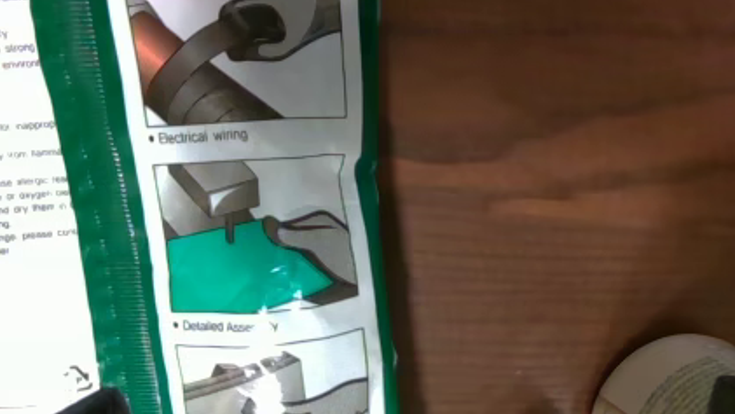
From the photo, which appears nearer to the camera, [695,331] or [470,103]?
[470,103]

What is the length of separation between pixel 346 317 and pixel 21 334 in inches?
3.44

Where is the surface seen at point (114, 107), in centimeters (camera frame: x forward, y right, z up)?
(14.4, -6.2, 2.4)

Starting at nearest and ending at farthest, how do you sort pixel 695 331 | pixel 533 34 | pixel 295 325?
1. pixel 295 325
2. pixel 533 34
3. pixel 695 331

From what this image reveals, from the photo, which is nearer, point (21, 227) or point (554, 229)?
point (21, 227)

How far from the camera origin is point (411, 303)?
7.19 inches

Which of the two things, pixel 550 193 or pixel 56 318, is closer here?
pixel 56 318

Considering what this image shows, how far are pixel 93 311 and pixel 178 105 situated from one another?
61mm

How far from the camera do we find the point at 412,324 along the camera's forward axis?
0.604ft

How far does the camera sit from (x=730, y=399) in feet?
0.273

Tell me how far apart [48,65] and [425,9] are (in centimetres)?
10.0

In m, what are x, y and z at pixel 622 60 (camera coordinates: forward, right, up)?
(0.174, 0.080, 0.046)

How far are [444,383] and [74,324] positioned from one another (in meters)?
0.113

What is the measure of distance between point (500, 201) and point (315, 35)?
3.10 inches

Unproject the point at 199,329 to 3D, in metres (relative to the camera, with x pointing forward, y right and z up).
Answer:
(0.150, -0.043, -0.032)

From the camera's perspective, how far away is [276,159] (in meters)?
0.140

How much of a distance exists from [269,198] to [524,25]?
0.093 meters

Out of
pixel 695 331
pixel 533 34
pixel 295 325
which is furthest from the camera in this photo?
pixel 695 331

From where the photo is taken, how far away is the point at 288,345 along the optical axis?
14.7 centimetres

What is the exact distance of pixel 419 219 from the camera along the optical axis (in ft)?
0.583

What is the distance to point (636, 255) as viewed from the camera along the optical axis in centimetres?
18.7

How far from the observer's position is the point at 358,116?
0.471 feet

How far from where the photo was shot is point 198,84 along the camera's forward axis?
0.456 feet
